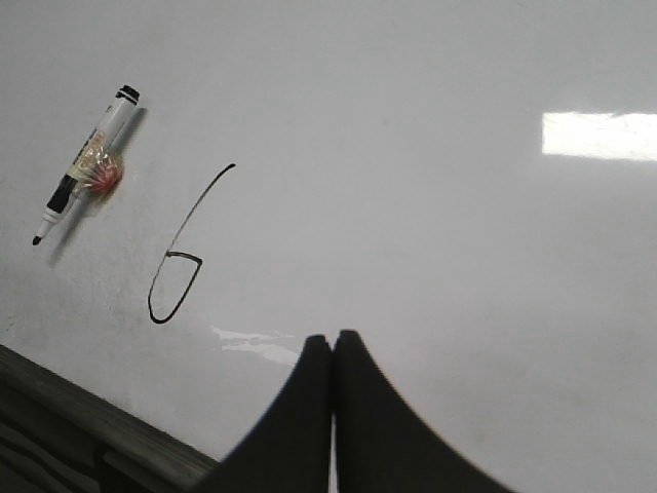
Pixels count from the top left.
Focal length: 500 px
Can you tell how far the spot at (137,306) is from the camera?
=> 34.3 cm
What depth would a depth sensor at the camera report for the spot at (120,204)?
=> 38.6 cm
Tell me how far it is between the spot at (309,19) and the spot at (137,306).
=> 22.9 cm
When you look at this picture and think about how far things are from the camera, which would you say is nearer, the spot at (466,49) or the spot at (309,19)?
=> the spot at (466,49)
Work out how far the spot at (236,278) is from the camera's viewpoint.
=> 30.9 cm
